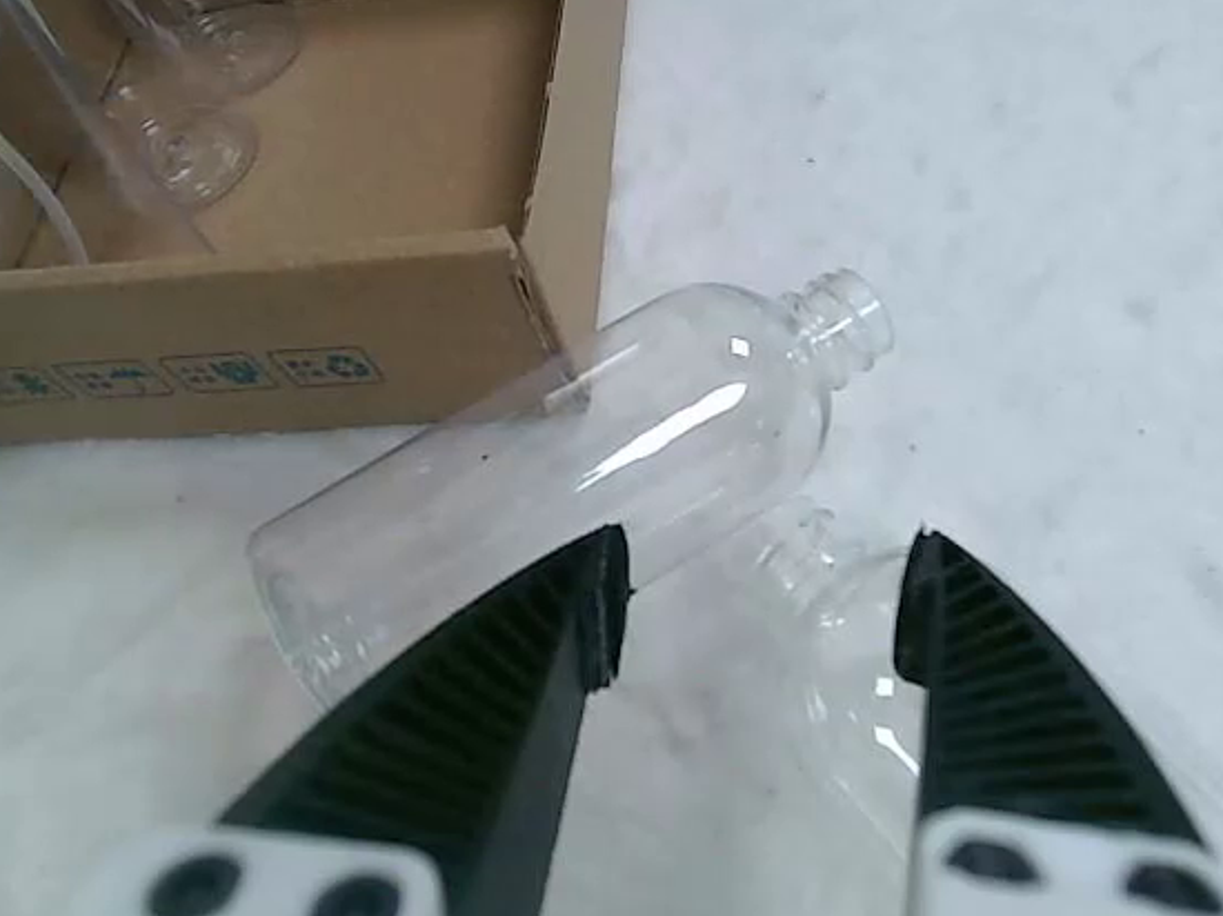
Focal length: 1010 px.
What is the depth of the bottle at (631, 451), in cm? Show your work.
Physical size ≈ 13.5 cm
Opposite edges: (286, 652), (880, 308)
Size in pixels = √((880 − 286)² + (652 − 308)²) = 686 px
Depth = focal length × physical size / size in pixels = 1010 × 13.5 / 686 = 19.9 cm
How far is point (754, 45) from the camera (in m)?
0.26
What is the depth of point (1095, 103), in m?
0.23
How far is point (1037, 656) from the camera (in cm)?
10.6
